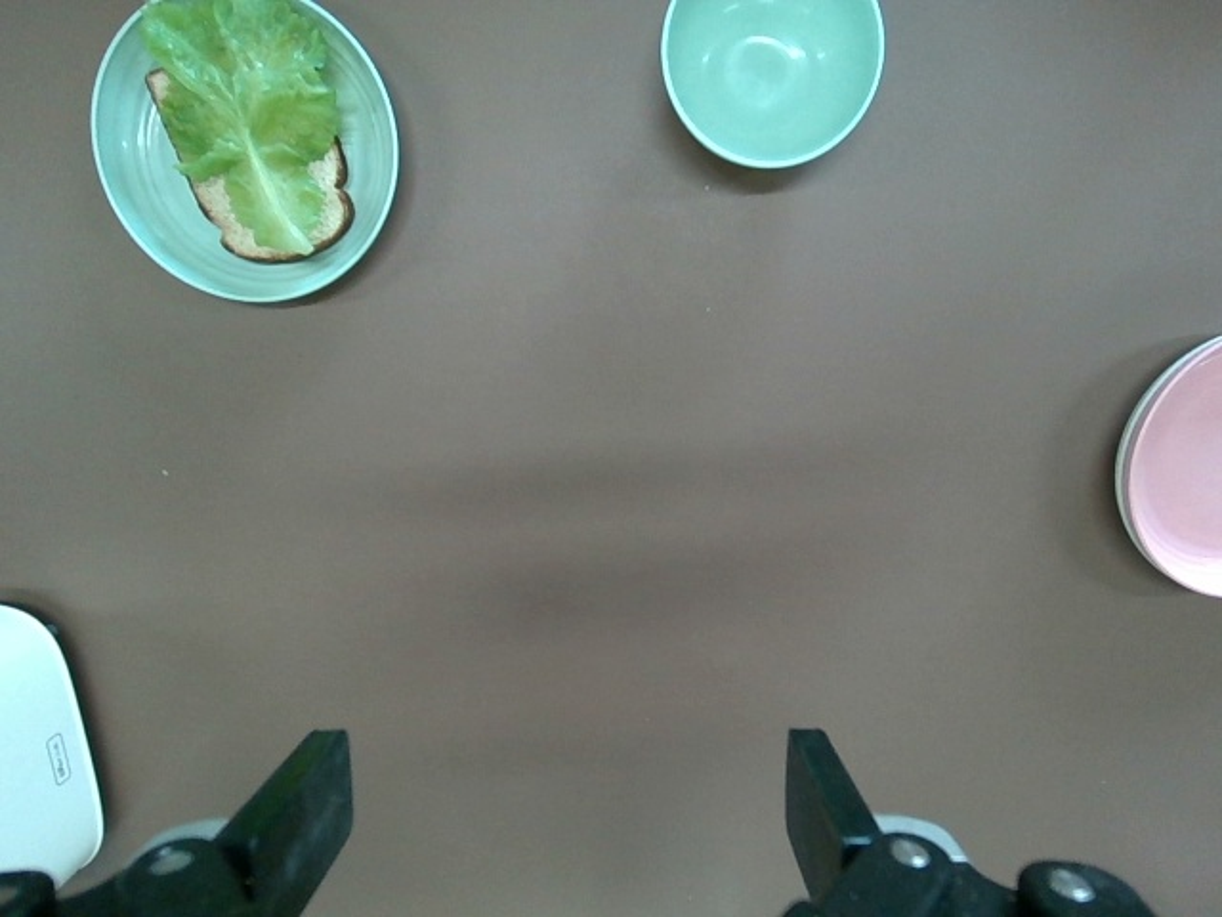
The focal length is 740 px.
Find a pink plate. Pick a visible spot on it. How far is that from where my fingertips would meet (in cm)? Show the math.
Where the fingertips would meet: pixel (570, 746), depth ≈ 16.4 cm
Pink plate: pixel (1169, 463), depth ≈ 52.9 cm
Forward = object depth - fingertip depth = 52.9 - 16.4 = 36.5 cm
Right of the fingertips ≈ 40.9 cm
Down from the fingertips ≈ -6.5 cm
Straight-line distance = √(forward² + right² + down²) = √(36.5² + 40.9² + (-6.5)²) = 55.2 cm
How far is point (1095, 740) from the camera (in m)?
0.59
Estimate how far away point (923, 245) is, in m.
0.52
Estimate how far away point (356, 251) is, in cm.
50.5
